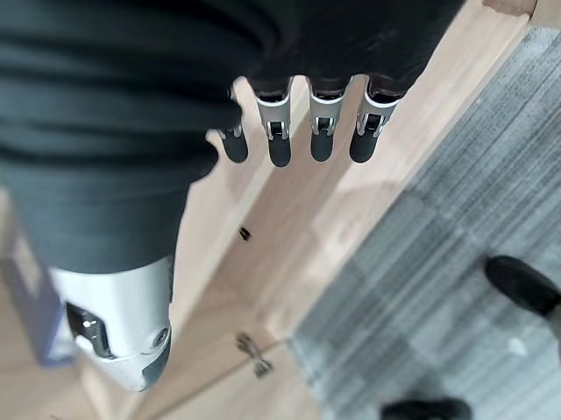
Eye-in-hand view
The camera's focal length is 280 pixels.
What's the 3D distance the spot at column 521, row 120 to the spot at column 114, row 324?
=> 71.2 cm
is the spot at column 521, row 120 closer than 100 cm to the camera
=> yep
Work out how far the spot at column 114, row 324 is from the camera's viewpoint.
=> 8.0 cm
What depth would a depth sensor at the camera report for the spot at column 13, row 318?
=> 40.7 cm
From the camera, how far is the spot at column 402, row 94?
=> 11.8 cm
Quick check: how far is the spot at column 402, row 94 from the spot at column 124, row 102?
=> 11.4 cm
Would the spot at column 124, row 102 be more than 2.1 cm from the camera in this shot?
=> yep
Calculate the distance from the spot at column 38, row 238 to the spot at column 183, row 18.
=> 5.5 cm
